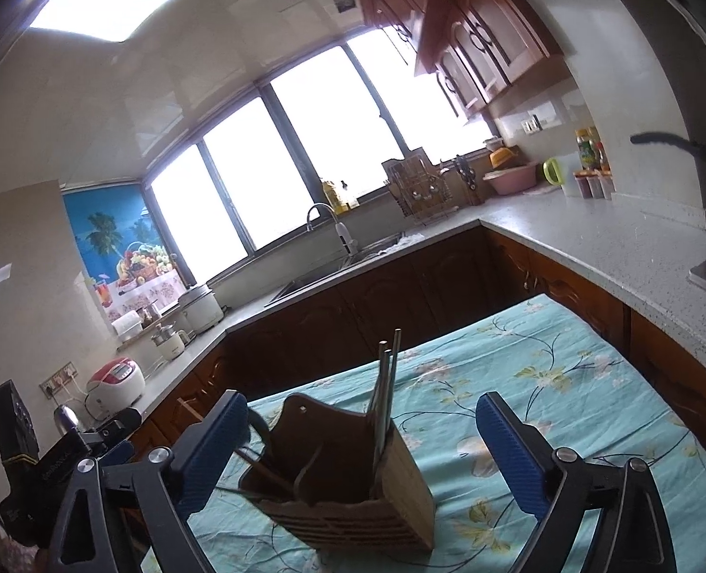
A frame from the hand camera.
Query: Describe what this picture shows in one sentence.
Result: A tilted view of a kitchen shows a brown container with sticks or utensils in it on a table with a floral teal cloth, in front of dark wooden cabinets, a speckled countertop and bright windows.
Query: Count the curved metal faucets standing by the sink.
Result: There is one faucet by the sink.
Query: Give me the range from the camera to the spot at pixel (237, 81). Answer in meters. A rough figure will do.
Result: 1.5 metres
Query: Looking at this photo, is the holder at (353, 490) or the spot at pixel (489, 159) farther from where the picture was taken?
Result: The spot at pixel (489, 159)
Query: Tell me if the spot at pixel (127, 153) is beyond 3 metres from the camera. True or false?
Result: False
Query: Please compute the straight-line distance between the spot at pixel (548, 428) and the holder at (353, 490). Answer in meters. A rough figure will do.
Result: 0.2 metres
